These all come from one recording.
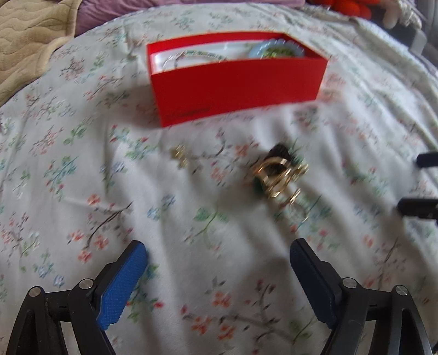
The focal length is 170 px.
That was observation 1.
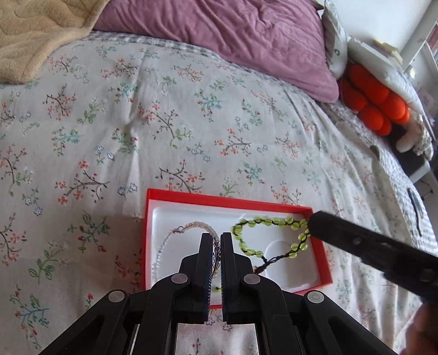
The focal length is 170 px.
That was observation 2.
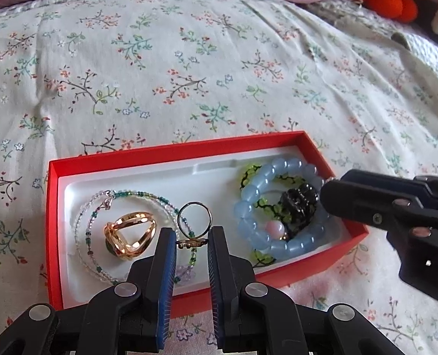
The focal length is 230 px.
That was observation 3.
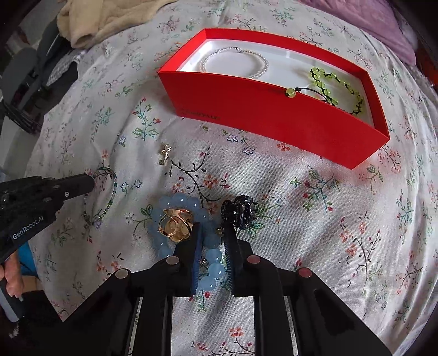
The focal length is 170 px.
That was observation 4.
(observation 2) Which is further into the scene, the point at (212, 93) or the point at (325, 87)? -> the point at (325, 87)
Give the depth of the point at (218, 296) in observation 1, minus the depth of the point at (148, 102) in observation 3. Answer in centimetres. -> -16.0 cm
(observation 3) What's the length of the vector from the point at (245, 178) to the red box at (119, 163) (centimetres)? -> 8.3 cm
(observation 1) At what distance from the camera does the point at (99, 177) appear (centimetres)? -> 14.4 cm
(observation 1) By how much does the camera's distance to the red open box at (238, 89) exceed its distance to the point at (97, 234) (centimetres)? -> 4.8 cm
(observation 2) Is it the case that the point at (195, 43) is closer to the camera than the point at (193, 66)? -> nope
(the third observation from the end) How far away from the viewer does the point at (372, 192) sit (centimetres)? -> 39.5 cm
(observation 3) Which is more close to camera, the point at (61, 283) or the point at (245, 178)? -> the point at (61, 283)
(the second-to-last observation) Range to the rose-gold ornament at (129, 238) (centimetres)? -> 14.8 cm
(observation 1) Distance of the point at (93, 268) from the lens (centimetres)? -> 10.9 cm
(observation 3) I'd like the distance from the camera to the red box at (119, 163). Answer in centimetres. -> 16.4 cm
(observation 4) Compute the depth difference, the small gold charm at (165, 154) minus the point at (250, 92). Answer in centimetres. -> 4.7 cm
